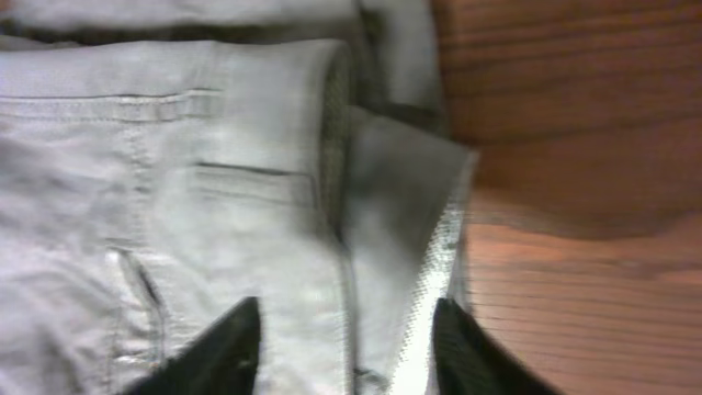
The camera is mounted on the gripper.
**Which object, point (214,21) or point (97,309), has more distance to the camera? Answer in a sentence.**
The farther one is point (97,309).

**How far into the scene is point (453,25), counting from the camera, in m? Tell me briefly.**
0.130 m or so.

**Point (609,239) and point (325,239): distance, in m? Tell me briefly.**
About 0.100 m, straight-line.

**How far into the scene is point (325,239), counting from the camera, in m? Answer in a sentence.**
It's roughly 0.128 m from the lens.

